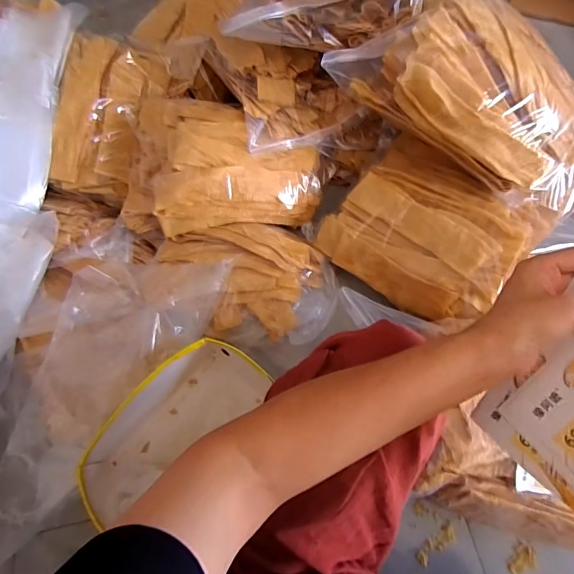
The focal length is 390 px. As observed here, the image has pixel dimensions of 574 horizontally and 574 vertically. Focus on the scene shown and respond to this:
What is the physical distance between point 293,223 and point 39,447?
2.164 ft

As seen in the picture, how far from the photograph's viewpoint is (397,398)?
1.015 feet

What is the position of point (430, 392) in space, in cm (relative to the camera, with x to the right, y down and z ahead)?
(11.1, 7.9, 30.8)

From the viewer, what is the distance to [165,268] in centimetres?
85.1

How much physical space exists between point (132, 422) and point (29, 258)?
1.280 feet

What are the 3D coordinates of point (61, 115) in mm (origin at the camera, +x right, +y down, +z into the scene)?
(-494, -382, 830)

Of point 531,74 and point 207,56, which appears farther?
point 207,56

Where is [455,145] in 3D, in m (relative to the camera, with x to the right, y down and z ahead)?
(0.328, -0.278, 0.732)

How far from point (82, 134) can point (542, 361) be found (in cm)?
94.1

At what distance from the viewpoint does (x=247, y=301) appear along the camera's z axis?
2.670 feet

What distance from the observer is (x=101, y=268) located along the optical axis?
841 mm

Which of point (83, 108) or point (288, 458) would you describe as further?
point (83, 108)

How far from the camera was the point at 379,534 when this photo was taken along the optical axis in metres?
0.432

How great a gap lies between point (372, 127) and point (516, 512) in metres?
0.790

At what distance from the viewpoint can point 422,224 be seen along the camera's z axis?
0.771 meters

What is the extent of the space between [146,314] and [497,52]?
829 millimetres

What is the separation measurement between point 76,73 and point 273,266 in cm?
62.1

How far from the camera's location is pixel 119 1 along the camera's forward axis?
48.64 inches

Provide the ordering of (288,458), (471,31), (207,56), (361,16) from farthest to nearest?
(207,56) → (361,16) → (471,31) → (288,458)

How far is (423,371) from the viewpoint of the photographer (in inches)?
12.22

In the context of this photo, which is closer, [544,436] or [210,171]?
[544,436]

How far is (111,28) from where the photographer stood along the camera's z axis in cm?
115.4

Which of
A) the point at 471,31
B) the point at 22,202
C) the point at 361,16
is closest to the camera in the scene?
the point at 471,31
